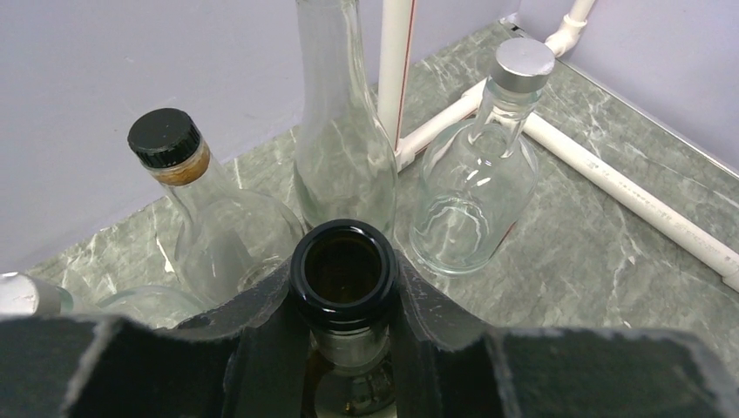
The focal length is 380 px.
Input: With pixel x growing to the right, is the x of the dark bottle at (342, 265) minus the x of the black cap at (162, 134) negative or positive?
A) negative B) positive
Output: B
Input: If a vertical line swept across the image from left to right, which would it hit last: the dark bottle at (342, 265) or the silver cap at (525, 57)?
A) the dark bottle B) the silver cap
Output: B
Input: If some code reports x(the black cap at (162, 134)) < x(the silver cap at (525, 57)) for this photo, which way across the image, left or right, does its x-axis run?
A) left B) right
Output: B
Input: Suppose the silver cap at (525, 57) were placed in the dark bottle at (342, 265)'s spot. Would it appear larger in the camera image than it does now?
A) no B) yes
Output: B
